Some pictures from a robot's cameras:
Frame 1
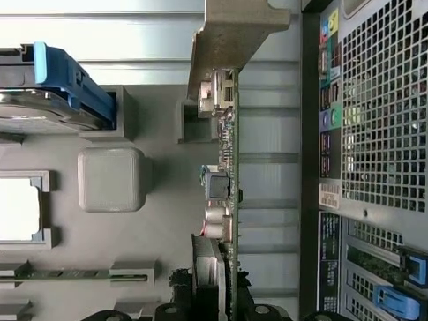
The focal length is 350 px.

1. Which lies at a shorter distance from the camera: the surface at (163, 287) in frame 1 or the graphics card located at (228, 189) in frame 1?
graphics card located at (228, 189) in frame 1
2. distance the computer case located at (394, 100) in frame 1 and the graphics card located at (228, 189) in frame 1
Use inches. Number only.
4.6
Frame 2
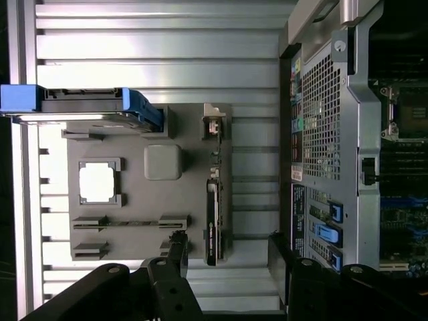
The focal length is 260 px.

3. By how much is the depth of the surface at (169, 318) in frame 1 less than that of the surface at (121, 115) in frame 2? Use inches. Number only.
4.1
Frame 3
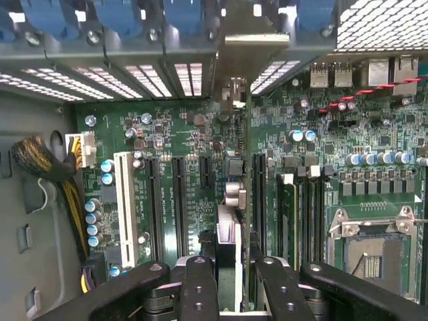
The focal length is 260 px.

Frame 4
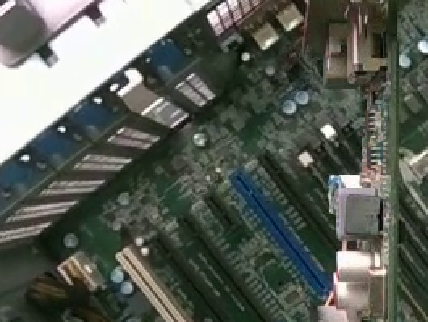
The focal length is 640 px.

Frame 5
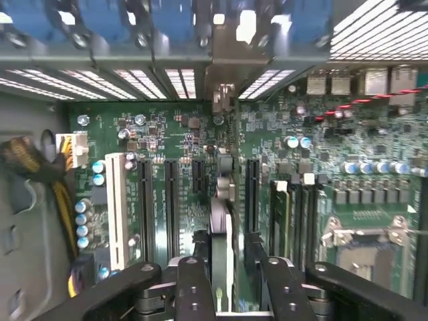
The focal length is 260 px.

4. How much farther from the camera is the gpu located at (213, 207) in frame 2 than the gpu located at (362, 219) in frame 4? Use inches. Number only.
5.6
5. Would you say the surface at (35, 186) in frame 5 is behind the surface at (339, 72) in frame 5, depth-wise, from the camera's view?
no
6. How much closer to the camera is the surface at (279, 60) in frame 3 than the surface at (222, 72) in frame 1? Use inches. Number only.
1.1
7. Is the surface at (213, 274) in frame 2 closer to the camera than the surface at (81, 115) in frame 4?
no
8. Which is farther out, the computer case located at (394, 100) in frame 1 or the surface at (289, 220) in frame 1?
surface at (289, 220) in frame 1
